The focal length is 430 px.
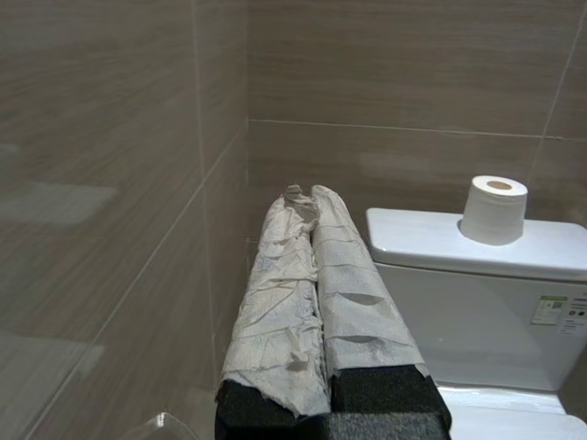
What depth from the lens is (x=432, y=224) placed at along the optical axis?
2.685 feet

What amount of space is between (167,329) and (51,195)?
27.9 centimetres

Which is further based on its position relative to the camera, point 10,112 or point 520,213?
point 520,213

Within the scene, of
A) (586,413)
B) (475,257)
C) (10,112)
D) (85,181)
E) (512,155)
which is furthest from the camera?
(586,413)

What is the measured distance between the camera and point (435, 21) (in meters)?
0.796

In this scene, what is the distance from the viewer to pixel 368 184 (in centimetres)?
95.1

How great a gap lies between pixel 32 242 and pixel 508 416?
2.738 feet

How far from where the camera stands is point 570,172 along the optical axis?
2.952ft

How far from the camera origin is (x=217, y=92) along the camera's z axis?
65.0 cm

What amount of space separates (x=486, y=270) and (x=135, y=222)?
1.909ft

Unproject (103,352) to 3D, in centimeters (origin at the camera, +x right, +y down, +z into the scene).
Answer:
(-15.9, 11.1, 34.3)

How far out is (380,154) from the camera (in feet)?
3.011

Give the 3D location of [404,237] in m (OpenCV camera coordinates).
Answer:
(0.194, 0.032, 0.769)

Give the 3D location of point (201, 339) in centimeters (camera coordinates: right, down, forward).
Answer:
(-14.7, 19.0, 66.3)

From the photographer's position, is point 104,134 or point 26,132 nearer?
point 26,132

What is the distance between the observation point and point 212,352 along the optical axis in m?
0.747

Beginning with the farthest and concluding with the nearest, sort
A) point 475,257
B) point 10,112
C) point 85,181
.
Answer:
point 475,257 > point 85,181 > point 10,112

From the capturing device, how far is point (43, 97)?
0.815 feet

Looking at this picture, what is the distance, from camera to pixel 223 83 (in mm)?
673

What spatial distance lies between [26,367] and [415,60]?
80.4 cm

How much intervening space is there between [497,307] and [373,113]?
1.416 feet

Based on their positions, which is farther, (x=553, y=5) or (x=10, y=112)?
(x=553, y=5)

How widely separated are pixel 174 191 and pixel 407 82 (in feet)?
1.834
